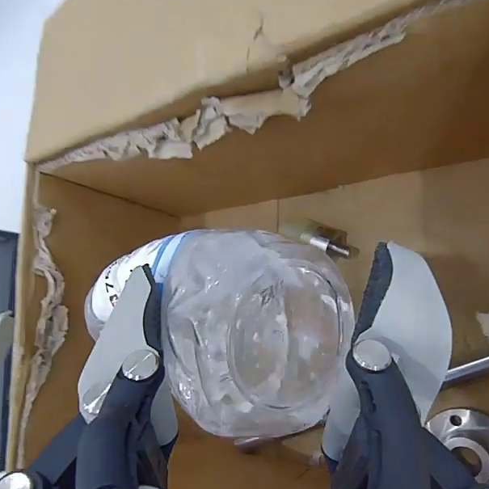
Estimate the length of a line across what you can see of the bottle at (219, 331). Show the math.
Real size ≈ 6.5 cm
Edge pixels: (219, 230), (219, 434)
Size in pixels = 434 − 230 = 204 px
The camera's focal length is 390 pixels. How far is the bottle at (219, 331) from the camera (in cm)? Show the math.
Depth = focal length × real size ÷ size in pixels = 390 × 6.5 ÷ 204 = 12.4 cm
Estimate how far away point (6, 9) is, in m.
2.35
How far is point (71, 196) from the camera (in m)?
0.29
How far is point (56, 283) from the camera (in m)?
0.27
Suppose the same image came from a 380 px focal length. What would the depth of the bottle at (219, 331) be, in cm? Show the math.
Depth = focal length × real size ÷ size in pixels = 380 × 6.5 ÷ 204 = 12.1 cm
